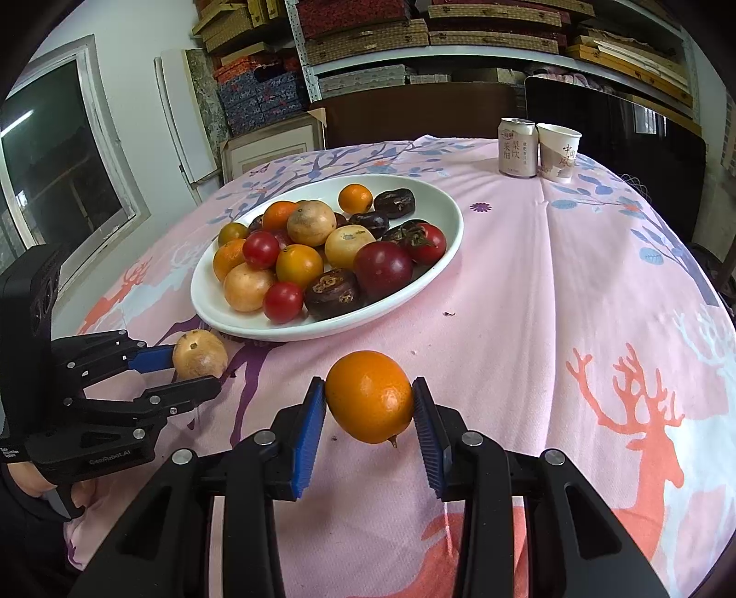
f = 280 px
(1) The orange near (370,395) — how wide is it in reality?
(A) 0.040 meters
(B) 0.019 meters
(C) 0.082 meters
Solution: A
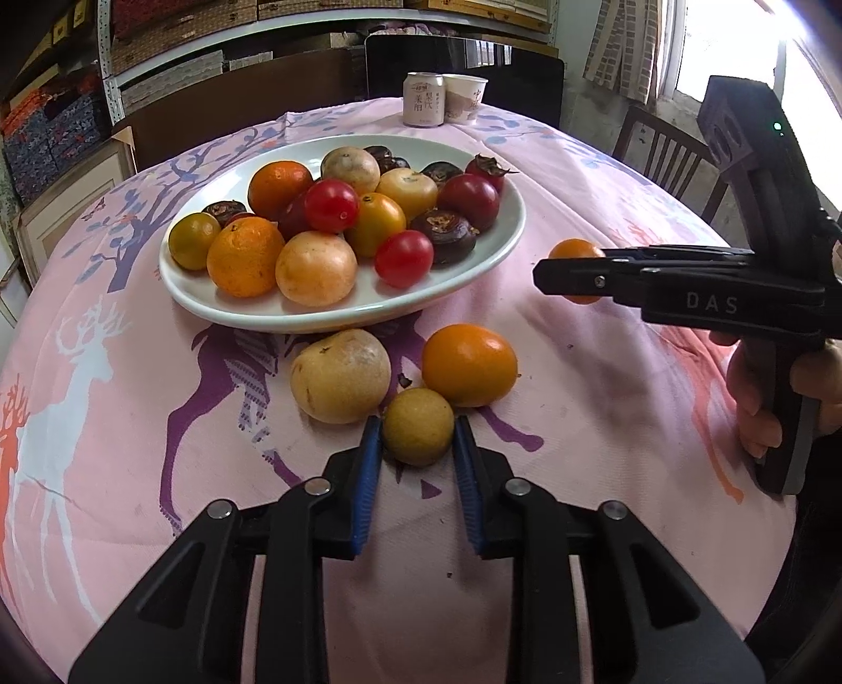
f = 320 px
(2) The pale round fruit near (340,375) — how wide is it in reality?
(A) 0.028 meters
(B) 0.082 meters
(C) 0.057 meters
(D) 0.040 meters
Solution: D
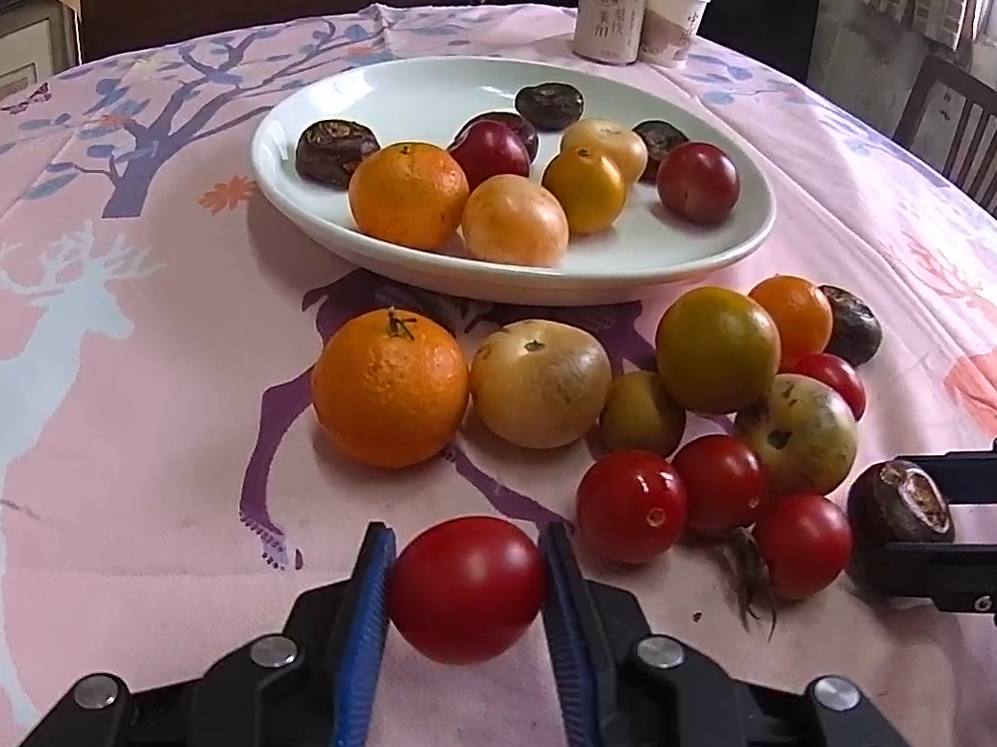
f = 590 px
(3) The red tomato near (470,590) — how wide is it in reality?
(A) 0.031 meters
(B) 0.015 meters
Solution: A
